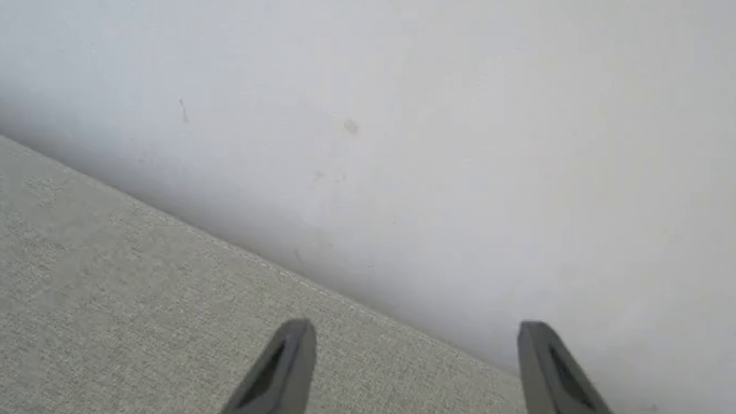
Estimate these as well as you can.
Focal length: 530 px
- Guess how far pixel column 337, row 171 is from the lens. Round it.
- Around 0.35m.
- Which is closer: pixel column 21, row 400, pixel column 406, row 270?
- Pixel column 21, row 400 is closest.
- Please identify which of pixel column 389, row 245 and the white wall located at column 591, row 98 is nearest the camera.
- The white wall located at column 591, row 98 is nearer the lens.
